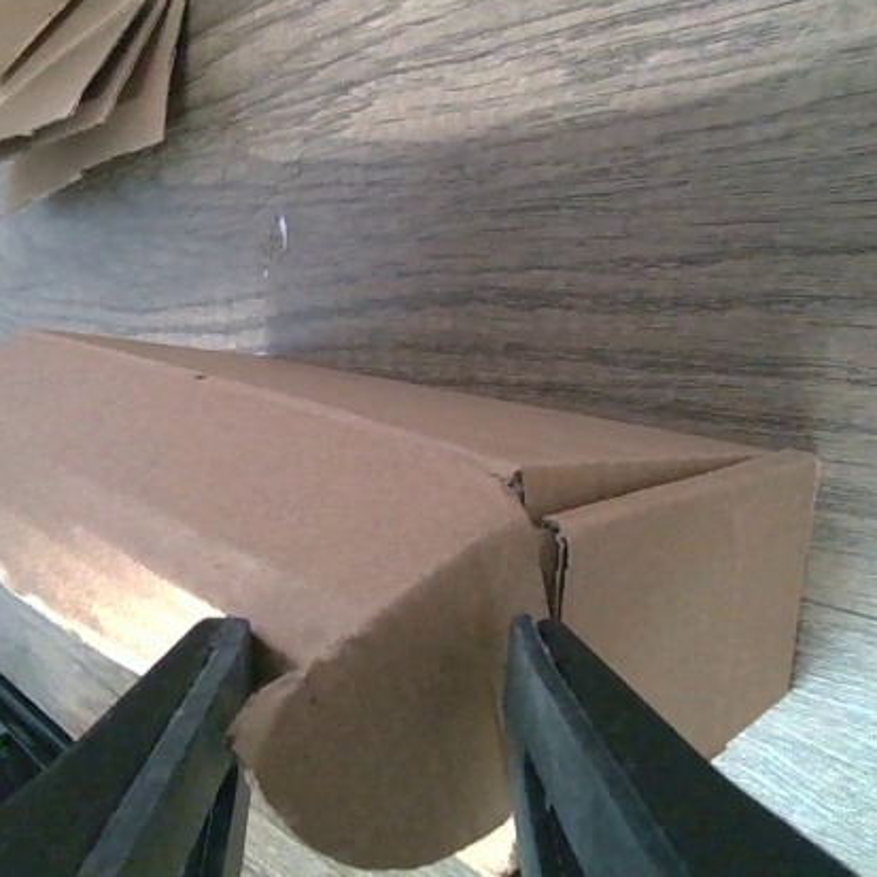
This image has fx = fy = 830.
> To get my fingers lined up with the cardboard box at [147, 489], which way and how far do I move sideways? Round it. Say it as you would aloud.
four centimetres left
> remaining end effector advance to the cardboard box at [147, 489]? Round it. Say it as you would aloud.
four centimetres
